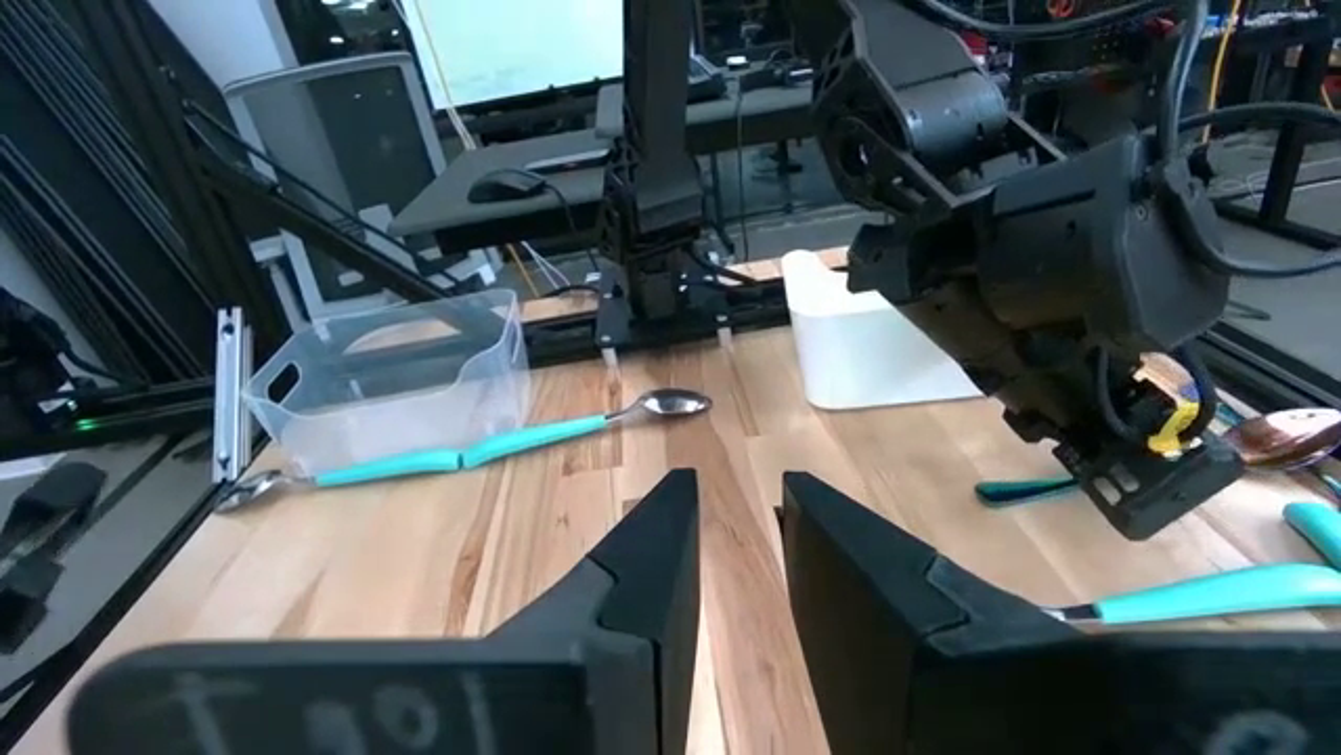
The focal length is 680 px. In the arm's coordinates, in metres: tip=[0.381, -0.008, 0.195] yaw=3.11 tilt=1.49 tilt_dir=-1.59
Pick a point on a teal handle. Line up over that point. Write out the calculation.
Teal handle: pixel (1283, 586)
Where the gripper would land: below the picture
Gap right in the picture ≈ 0.231 m
Gap up in the picture ≈ 0.139 m
Picture right, in the arm's axes = (cos(yaw), sin(yaw)) = (cos(3.11), sin(3.11)) = (-1.000, 0.032)
Picture up, in the arm's axes = (-sin(yaw), cos(yaw)) = (-0.032, -1.000)
Move = gap right × picture right + gap up × picture up = 0.231 × (-1.000, 0.032) + 0.139 × (-0.032, -1.000) = (-0.235, -0.132) m
New position = tip + move = (0.381, -0.008) + (-0.235, -0.132) = (0.146, -0.140) m
Distance to move = √((-0.235)² + (-0.132)²) = 0.270 m
Lined up before the move (within 0.02 m)? 0.270 ≥ 0.02, so no
